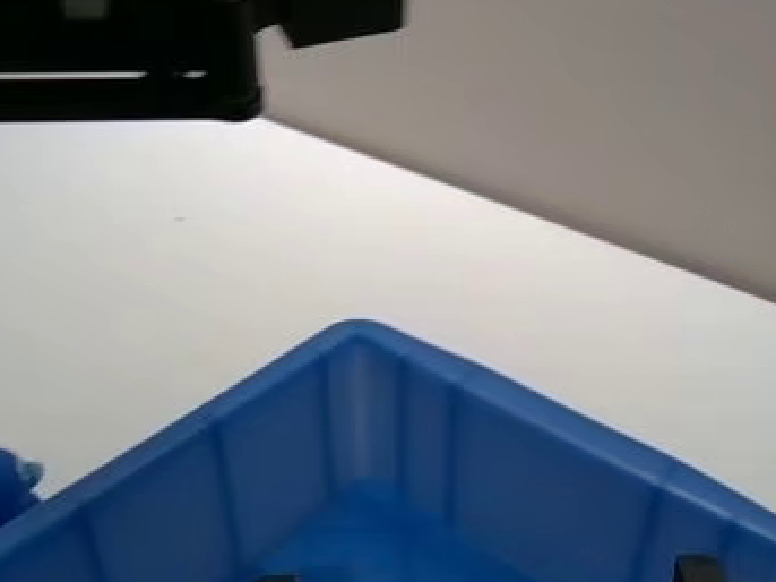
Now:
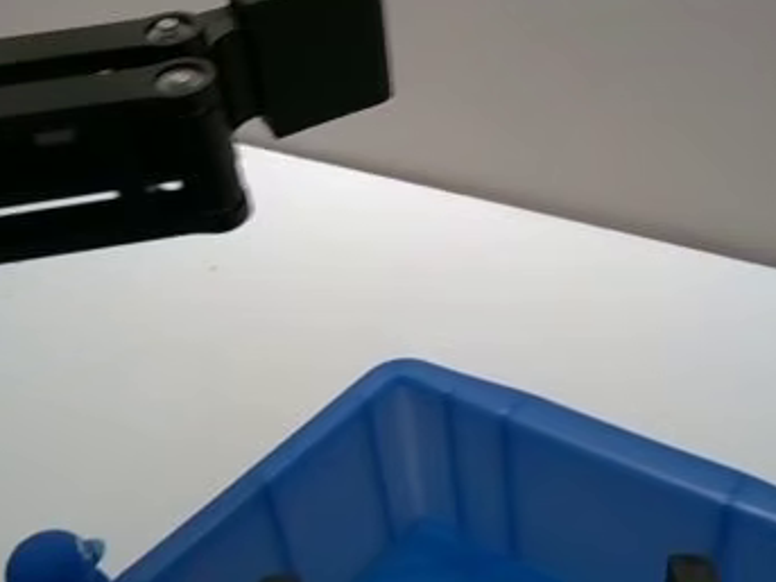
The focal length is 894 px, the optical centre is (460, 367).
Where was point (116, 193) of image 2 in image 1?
[141, 73]
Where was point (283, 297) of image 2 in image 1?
[246, 254]
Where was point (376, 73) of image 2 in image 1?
[392, 1]
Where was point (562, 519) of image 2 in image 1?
[499, 490]
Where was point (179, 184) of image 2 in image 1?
[202, 73]
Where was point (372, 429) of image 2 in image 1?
[325, 383]
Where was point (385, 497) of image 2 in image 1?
[329, 453]
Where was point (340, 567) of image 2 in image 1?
[277, 515]
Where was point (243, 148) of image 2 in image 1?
hidden
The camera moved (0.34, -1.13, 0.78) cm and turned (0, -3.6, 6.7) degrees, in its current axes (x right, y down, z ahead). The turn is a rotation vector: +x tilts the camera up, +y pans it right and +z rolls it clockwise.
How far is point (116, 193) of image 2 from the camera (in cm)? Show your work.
Match in image 1: (141, 73)
Lens distortion: small
Corrected for the turn = (141, 73) rotated by (0, 3.6, -6.7) degrees = (172, 114)
Parallax in y = 114 − 193 = -79 px
Pixels from centre = 114 − 367 = -253 px
Depth = (focal length × move down − pixels from centre × move ahead) / parallax = (894 × (-1.13) − (-253) × 0.78) / (-79) = (-1010.22 − (-197.34)) / (-79) = -812.88 / (-79) = 10.3 cm
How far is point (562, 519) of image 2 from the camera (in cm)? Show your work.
Match in image 1: (499, 490)
Lens distortion: small
Corrected for the turn = (499, 490) rotated by (0, 3.6, -6.7) degrees = (570, 482)
Parallax in y = 482 − 519 = -37 px
Pixels from centre = 482 − 367 = 115 px
Depth = (focal length × move down − pixels from centre × move ahead) / parallax = (894 × (-1.13) − 115 × 0.78) / (-37) = (-1010.22 − 89.7) / (-37) = -1099.92 / (-37) = 29.7 cm
